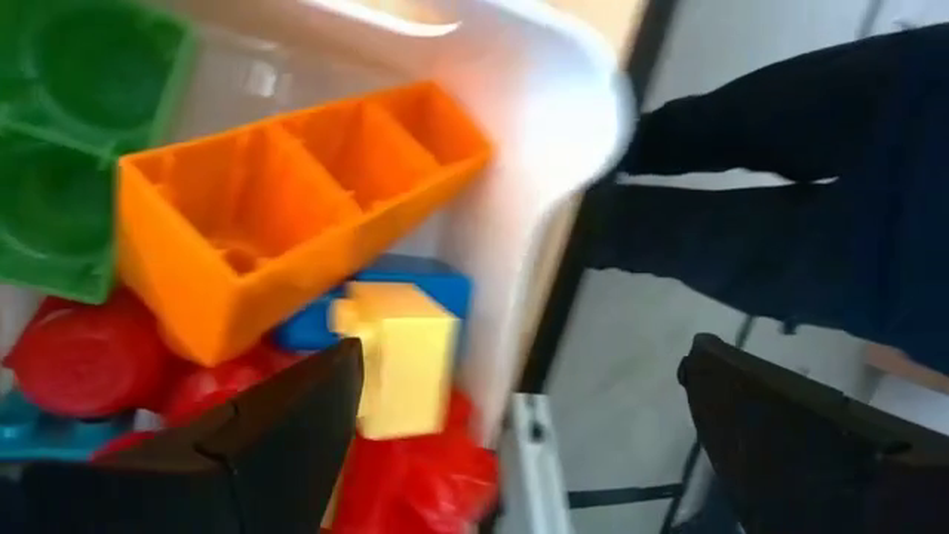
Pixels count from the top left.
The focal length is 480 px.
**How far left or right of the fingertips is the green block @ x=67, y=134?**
9.3 cm left

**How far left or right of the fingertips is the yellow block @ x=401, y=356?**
2.9 cm left

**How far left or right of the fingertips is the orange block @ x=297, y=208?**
5.0 cm left

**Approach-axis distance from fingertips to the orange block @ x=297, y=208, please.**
0.6 cm

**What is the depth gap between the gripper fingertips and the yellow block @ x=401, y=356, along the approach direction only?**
0.5 cm

